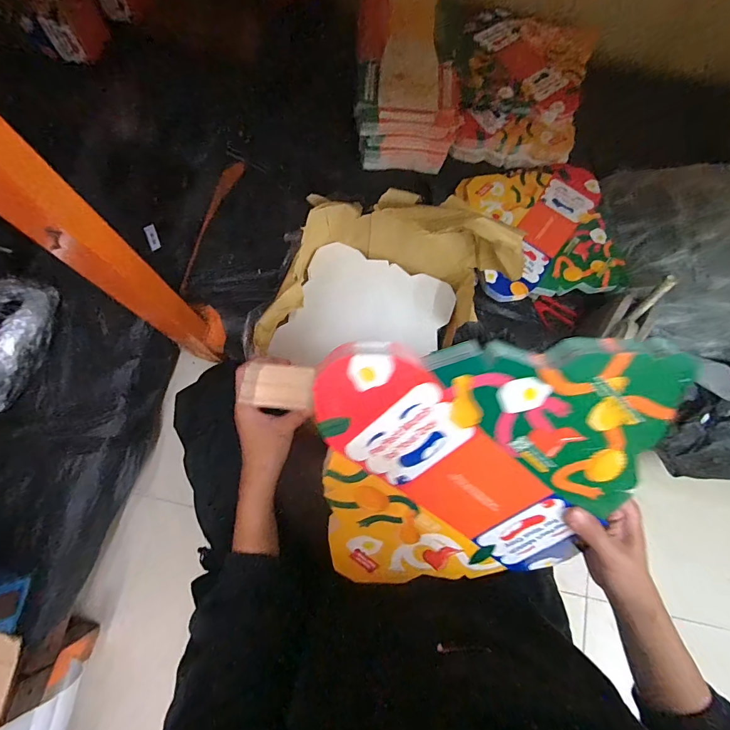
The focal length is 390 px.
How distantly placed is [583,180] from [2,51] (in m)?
1.17

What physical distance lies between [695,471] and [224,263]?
3.049 ft

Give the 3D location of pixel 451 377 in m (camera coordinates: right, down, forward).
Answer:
(0.059, 0.009, 0.267)

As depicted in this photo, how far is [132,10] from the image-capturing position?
79.7cm

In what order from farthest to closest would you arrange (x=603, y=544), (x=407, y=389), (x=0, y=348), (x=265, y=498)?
(x=0, y=348)
(x=265, y=498)
(x=603, y=544)
(x=407, y=389)

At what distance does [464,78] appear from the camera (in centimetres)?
79.8

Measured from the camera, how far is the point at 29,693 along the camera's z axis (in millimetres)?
569

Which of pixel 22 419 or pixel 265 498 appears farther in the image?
pixel 22 419

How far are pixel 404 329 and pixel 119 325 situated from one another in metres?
0.50

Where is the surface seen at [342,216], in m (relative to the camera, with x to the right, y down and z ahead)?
(-0.035, -0.229, 0.601)

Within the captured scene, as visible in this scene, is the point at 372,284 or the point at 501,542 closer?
the point at 501,542

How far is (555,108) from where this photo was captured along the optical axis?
781 mm

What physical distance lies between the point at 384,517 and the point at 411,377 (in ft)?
0.46

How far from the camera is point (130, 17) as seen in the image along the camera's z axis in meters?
0.81

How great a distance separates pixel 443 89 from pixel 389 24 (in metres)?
0.16

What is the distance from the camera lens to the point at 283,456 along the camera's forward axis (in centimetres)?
40.5

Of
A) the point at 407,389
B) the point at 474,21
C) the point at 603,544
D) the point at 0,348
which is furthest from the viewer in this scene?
the point at 474,21

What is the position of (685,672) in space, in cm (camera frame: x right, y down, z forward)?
(26.4, 25.4, 32.5)

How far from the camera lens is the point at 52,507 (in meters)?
0.63

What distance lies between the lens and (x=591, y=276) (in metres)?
0.67

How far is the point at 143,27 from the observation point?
0.82 m

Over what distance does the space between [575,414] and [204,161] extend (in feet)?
2.68

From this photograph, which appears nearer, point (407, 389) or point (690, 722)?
point (407, 389)
